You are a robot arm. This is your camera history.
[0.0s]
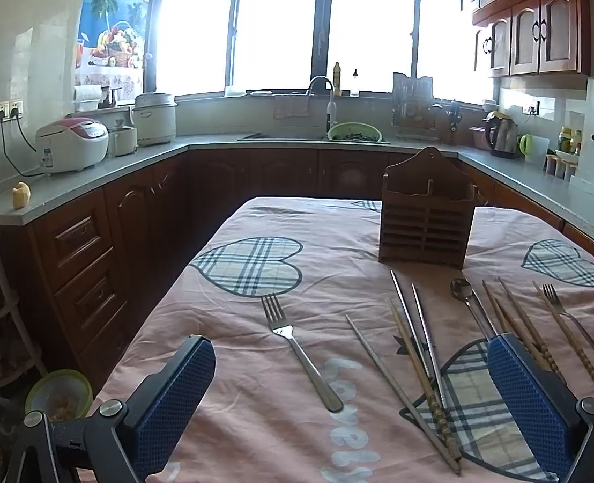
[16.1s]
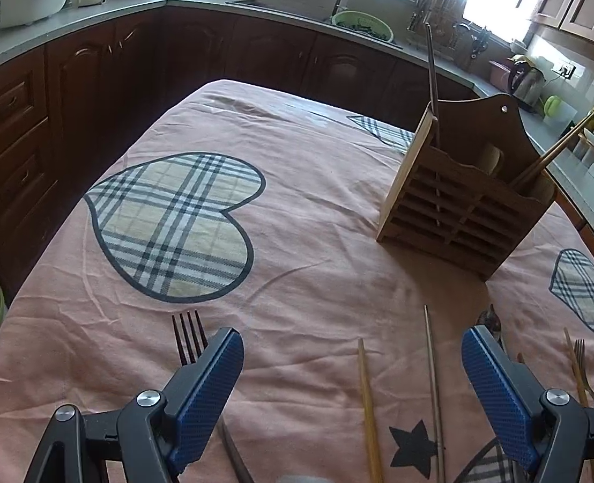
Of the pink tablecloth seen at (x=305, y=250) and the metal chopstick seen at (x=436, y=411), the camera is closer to the metal chopstick.
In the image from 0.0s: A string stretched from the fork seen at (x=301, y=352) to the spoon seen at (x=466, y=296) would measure 9.8 inches.
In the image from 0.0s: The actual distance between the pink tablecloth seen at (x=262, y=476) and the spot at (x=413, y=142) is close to 71.9 inches.
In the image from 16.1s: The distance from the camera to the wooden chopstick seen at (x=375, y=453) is 7.3 inches.
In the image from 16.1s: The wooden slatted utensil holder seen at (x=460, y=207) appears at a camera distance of 11.6 inches.
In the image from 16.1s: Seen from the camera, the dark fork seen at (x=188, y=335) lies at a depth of 8.7 inches.
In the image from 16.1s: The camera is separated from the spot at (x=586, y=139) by 32.5 inches.
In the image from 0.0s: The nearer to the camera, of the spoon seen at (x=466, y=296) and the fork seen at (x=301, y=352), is the fork.
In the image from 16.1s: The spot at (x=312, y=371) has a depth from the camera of 8.8 inches.
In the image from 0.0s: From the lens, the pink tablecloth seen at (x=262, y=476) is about 8.2 inches away.
